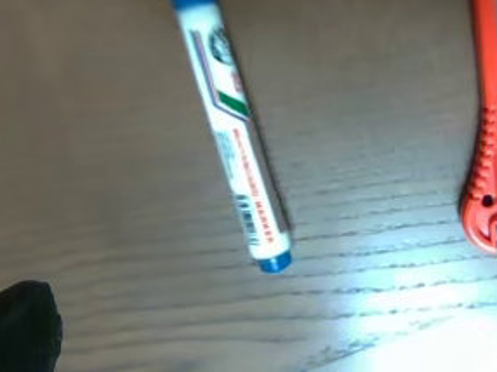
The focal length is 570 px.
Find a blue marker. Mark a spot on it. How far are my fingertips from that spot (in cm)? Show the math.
Where the fingertips would meet: at (310, 315), depth ≈ 9.5 cm
Blue marker: at (219, 117), depth ≈ 19.9 cm
Forward = object depth - fingertip depth = 19.9 - 9.5 = 10.4 cm
Right of the fingertips ≈ -3.3 cm
Down from the fingertips ≈ -3.3 cm
Total distance = √(forward² + right² + down²) = √(10.4² + (-3.3)² + (-3.3)²) = 11.4 cm
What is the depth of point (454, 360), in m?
0.223
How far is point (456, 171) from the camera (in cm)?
21.3
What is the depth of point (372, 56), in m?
0.208
